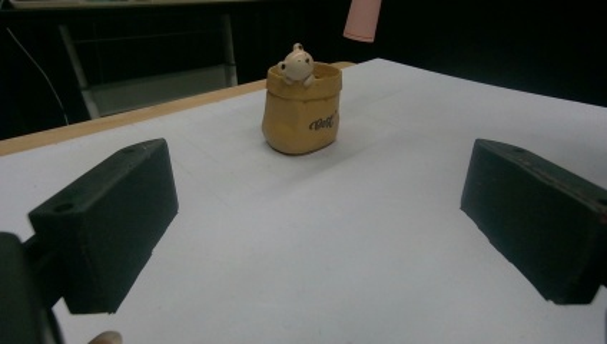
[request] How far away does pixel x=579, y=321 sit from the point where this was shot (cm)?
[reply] Roughly 17.5 centimeters
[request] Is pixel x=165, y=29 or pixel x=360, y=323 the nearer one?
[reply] Pixel x=360, y=323
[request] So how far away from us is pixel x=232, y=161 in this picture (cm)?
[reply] Roughly 31.5 centimeters
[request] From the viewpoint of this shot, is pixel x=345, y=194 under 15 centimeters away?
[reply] No
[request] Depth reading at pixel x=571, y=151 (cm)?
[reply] Roughly 34.9 centimeters
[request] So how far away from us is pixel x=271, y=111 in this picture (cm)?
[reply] Roughly 31.4 centimeters
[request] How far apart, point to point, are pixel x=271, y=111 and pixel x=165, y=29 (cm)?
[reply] Roughly 159.3 centimeters
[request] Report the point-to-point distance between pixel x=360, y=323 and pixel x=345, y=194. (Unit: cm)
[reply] Roughly 12.0 centimeters
